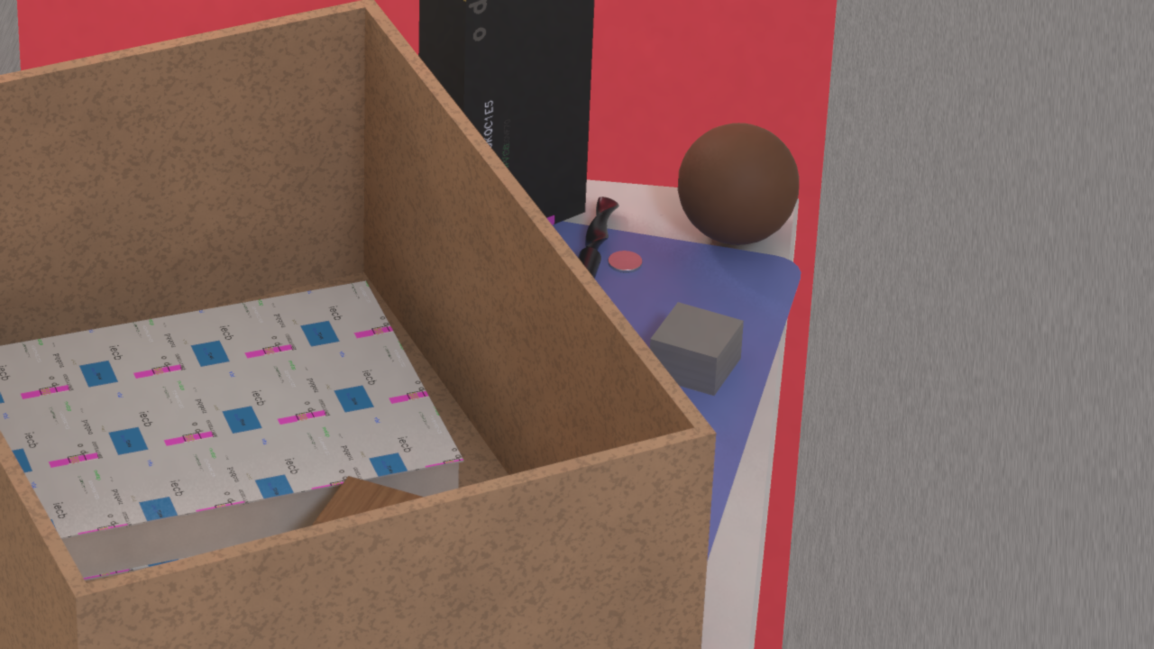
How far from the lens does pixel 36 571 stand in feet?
5.734

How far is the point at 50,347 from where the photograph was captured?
2.066 m

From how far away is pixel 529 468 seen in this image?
2.010 metres

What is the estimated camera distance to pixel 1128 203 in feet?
11.380

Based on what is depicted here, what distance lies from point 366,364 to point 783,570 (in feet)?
2.727

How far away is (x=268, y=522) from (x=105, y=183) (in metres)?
0.213

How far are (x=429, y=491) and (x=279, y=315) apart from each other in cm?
14.8

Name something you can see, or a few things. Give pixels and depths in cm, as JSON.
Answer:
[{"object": "ball", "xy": [738, 184], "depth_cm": 217.4}]

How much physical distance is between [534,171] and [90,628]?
565 millimetres

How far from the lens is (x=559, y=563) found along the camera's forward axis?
5.916 ft

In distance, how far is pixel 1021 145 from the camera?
3536 mm

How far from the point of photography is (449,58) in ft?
6.995

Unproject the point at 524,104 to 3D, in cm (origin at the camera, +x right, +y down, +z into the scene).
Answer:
(-2.8, -11.8, 216.5)

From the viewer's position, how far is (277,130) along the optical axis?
82.77 inches

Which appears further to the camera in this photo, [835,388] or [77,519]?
[835,388]

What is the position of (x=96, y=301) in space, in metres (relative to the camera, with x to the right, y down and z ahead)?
(-0.252, -0.012, 2.114)

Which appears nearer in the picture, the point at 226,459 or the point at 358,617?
the point at 358,617

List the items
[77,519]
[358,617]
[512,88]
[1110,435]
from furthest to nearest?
[1110,435] → [512,88] → [77,519] → [358,617]
